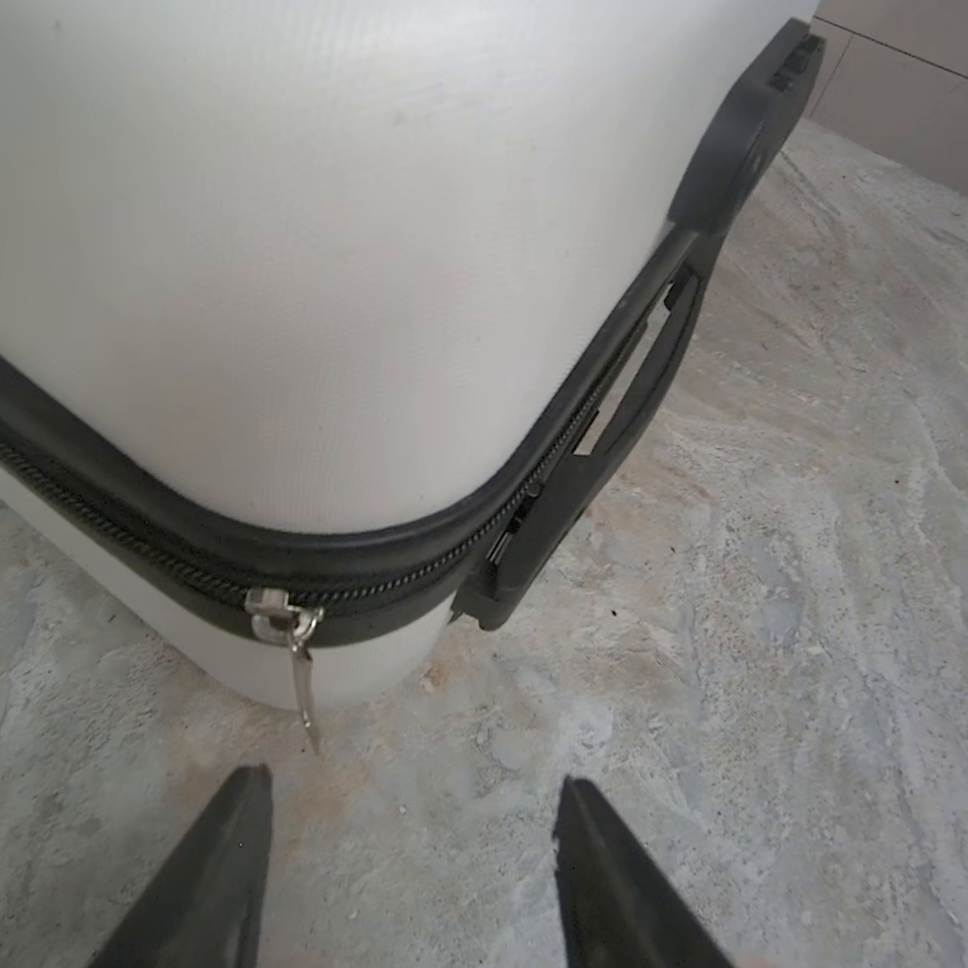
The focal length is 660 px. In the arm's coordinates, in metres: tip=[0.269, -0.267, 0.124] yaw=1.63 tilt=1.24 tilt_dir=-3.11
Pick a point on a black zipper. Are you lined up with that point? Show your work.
Black zipper: at (61, 495)
Where the gripper would land, going straight down: (371, 946)
Offset right in the image ≈ -0.066 m
Offset up in the image ≈ 0.051 m
Image right, in the arm's axes = (cos(yaw), sin(yaw)) = (cos(1.63), sin(1.63)) = (-0.059, 0.998)
Image up, in the arm's axes = (-sin(yaw), cos(yaw)) = (-0.998, -0.059)
Move = offset right × image right + offset up × image up = -0.066 × (-0.059, 0.998) + 0.051 × (-0.998, -0.059) = (-0.047, -0.069) m
Goal = tip + move = (0.269, -0.267) + (-0.047, -0.069) = (0.222, -0.336) m
Distance to move = √((-0.047)² + (-0.069)²) = 0.083 m
Lined up (within 0.02 m)? 0.083 ≥ 0.02, so no
